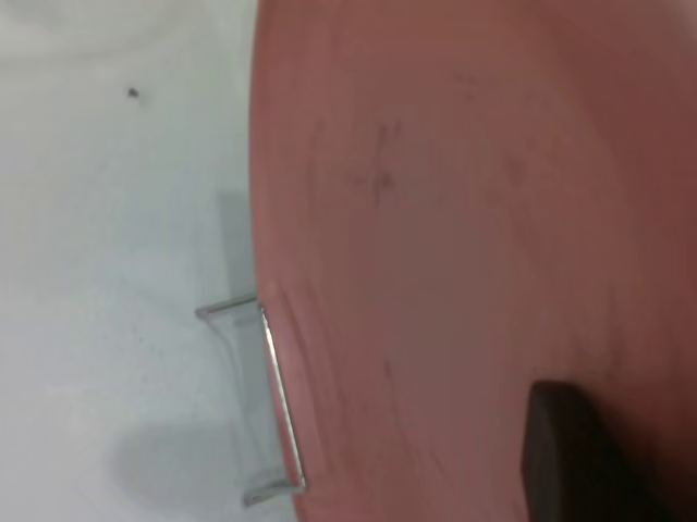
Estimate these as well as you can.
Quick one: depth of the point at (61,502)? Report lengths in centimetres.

27.7 cm

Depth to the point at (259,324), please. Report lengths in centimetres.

32.3 cm

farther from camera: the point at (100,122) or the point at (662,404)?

the point at (100,122)

